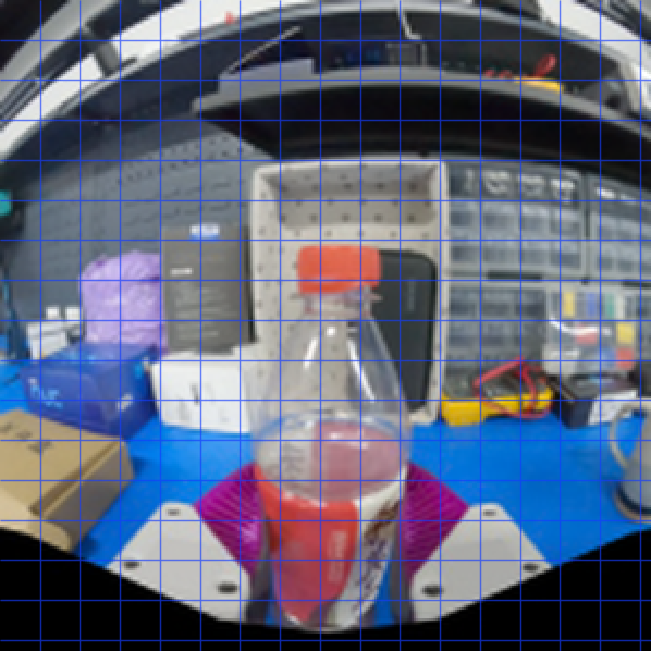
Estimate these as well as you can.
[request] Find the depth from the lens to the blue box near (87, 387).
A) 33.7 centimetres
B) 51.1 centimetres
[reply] A
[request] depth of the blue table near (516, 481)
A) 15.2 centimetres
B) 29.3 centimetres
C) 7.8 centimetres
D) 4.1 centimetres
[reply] B
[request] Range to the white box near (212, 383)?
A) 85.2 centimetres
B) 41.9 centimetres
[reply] B
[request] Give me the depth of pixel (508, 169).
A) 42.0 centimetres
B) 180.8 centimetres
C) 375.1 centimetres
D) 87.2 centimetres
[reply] A
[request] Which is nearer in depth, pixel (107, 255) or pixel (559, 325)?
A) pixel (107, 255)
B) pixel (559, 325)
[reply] B
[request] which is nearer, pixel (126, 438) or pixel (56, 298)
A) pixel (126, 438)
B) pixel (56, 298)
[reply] A
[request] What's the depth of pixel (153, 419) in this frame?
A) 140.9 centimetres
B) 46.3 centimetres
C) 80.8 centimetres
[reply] B
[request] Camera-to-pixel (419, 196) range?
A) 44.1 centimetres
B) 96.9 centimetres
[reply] A
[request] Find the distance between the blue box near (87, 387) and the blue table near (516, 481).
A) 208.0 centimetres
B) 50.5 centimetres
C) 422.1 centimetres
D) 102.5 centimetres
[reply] B
